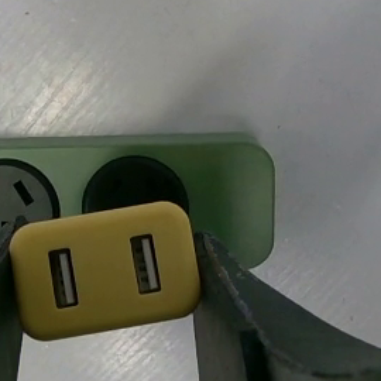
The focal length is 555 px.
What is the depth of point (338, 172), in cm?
21.2
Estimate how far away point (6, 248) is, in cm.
12.5
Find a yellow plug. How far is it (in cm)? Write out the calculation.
Location: (106, 271)
Opposite edges: (16, 285), (196, 256)
Span in the image = sqrt((196 - 16)^2 + (285 - 256)^2) = 182 px
Real span ≈ 3.9 cm
Depth = focal length * real span / span in the image = 555 * 3.9 / 182 = 11.9 cm
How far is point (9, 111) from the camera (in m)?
0.215
